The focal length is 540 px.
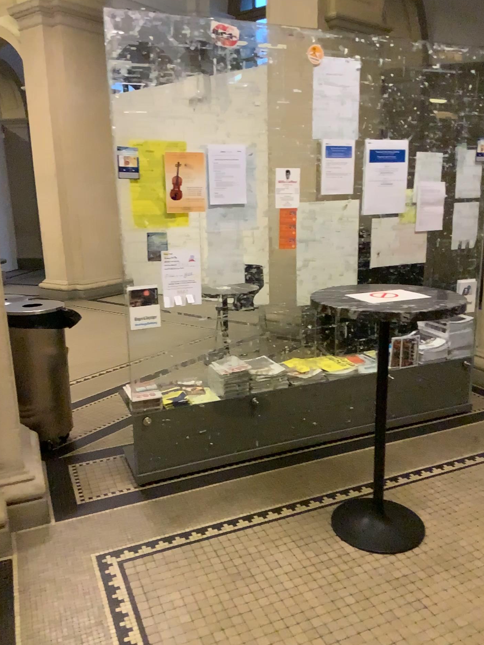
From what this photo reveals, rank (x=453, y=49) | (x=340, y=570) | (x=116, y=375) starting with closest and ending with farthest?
(x=340, y=570), (x=453, y=49), (x=116, y=375)

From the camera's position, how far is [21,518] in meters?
2.58

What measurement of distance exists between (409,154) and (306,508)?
2134 millimetres

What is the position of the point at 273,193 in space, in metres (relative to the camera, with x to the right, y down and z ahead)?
(0.17, -0.71, 2.97)

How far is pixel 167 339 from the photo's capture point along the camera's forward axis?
2.92m

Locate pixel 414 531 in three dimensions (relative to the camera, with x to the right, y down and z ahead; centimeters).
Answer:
(80, 97, 253)

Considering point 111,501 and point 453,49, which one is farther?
point 453,49

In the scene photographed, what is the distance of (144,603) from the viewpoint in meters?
2.13

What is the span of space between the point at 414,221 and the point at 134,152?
1787mm

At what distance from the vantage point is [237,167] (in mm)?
2848

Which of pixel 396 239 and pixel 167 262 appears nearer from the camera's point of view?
pixel 167 262

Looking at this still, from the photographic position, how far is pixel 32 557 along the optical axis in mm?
2399

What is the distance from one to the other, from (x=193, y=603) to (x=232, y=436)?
3.84 ft

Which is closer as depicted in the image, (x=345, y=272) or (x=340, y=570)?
(x=340, y=570)

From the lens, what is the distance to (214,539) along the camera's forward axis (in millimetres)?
2523

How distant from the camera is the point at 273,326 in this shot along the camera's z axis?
312 cm

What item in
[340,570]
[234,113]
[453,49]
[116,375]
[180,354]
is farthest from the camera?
[116,375]

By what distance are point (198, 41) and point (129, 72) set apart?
385 millimetres

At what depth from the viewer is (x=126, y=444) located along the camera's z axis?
11.0 feet

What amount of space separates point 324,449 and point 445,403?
104 cm

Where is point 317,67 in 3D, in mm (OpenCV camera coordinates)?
(406, -1384, 2935)

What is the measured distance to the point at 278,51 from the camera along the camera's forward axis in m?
2.84

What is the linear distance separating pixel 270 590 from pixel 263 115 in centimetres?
227
